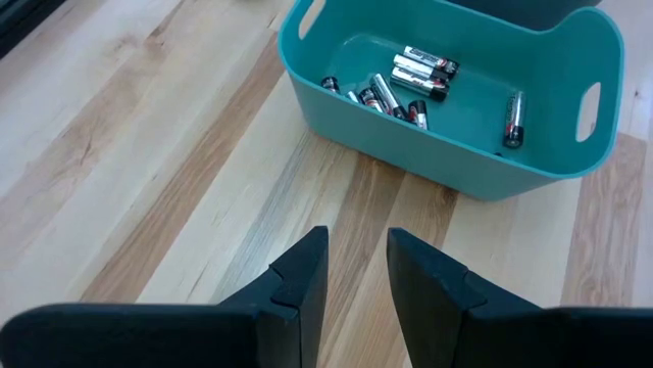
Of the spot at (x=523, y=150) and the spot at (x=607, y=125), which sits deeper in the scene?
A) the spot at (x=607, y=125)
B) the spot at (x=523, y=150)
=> B
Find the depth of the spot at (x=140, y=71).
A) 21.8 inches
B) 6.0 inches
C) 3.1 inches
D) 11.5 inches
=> D
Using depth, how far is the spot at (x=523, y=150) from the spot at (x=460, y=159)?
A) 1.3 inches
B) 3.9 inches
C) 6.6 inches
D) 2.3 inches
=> B
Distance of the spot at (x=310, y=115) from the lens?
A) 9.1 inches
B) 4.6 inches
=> A
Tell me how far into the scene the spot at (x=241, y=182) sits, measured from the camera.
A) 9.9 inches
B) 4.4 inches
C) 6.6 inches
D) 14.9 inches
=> A
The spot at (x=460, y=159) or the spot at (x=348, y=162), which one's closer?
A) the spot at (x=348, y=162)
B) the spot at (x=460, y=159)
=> B
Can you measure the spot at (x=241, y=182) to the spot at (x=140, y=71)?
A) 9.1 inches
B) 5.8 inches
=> B
